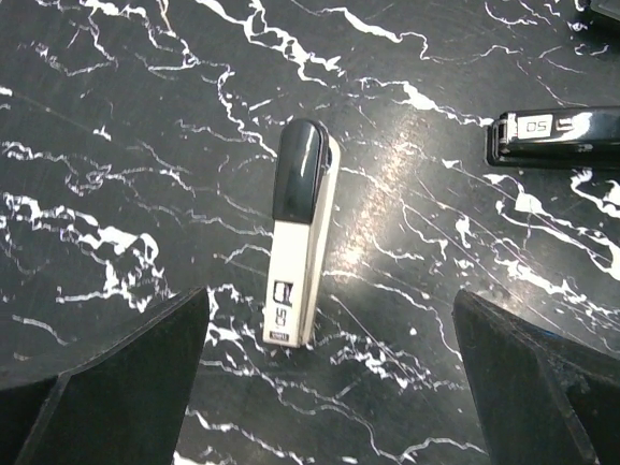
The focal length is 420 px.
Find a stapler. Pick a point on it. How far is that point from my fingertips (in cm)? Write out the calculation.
Where the fingertips would meet: at (330, 299), depth ≈ 14.9 cm
Stapler: at (308, 154), depth ≈ 25.1 cm
Ahead = object depth − fingertip depth = 25.1 − 14.9 = 10.2 cm
Right of the fingertips ≈ -1.4 cm
Down from the fingertips ≈ -7.4 cm
Total distance = √(ahead² + right² + down²) = √(10.2² + (-1.4)² + (-7.4)²) = 12.7 cm
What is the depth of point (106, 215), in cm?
32.5
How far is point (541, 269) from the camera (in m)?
0.295
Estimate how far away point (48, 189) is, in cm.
33.1
